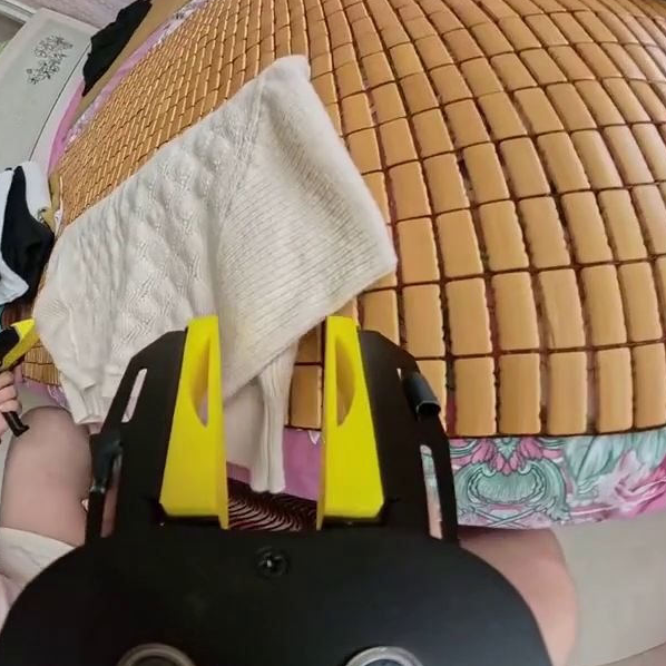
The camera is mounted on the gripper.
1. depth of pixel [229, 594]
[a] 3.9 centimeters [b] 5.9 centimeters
[a]
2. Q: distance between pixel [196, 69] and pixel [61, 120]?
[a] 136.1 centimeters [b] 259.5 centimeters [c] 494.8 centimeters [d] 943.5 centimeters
[a]
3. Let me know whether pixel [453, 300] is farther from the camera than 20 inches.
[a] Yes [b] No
[b]
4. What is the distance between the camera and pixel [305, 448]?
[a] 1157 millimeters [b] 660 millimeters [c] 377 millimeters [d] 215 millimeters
[d]
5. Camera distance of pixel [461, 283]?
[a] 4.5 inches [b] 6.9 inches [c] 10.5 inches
[b]
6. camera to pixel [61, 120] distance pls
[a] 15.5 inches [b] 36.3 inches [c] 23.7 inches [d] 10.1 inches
[b]
